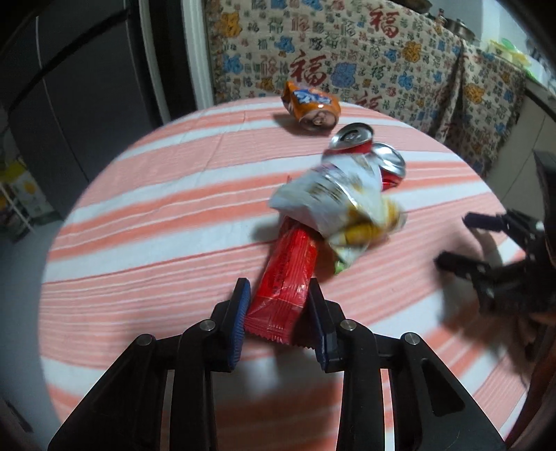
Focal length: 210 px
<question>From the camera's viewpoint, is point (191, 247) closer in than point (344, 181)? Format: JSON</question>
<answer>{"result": false}</answer>
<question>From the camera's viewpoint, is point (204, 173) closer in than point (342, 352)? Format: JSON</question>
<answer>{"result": false}</answer>
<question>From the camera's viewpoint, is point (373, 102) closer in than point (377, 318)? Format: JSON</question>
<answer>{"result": false}</answer>
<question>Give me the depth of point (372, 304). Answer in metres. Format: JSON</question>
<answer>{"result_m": 0.130}</answer>
